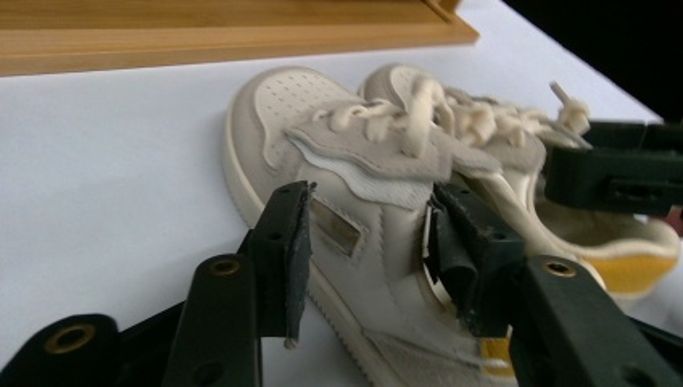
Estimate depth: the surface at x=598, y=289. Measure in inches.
2.5in
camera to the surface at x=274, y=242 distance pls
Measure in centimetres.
7.1cm
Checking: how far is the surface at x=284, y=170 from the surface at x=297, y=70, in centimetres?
7.2cm
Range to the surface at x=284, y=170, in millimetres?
106mm
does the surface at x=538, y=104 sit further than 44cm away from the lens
No
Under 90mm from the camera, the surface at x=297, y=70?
No
